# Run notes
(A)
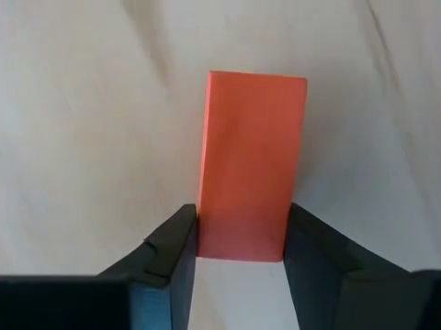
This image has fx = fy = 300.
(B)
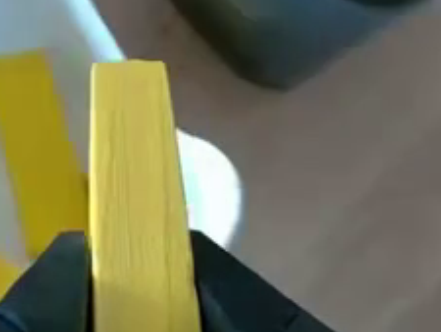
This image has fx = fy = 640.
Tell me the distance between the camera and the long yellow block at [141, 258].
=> 0.09 metres
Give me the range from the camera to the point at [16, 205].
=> 0.22 metres
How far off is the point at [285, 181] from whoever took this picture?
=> 0.27 metres
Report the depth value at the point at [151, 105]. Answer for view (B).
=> 0.12 metres
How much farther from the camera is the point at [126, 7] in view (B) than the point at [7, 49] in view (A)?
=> 0.15 metres
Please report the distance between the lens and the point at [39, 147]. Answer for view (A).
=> 0.12 metres
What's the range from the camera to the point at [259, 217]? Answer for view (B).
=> 0.26 metres
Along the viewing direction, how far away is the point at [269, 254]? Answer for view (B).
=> 0.26 metres
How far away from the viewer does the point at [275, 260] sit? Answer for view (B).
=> 0.26 metres
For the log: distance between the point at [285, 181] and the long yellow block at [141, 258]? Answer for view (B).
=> 0.18 metres
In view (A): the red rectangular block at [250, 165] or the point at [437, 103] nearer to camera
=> the red rectangular block at [250, 165]
